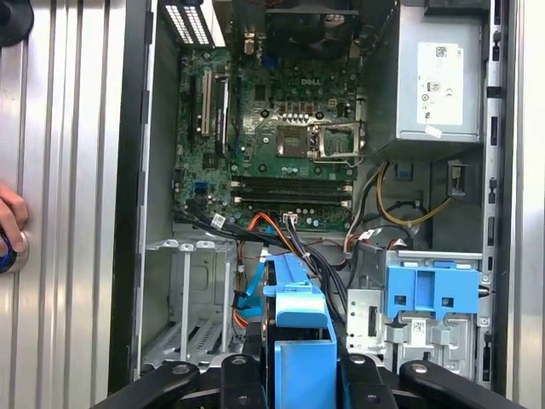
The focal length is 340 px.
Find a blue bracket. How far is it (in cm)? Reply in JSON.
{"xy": [439, 290], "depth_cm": 30.1}
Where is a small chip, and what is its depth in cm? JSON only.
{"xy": [210, 161], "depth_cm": 46.1}
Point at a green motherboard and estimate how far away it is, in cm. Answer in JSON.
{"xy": [269, 129], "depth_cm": 46.2}
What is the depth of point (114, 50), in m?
0.490
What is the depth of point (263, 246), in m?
0.417
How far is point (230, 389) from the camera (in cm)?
9.3
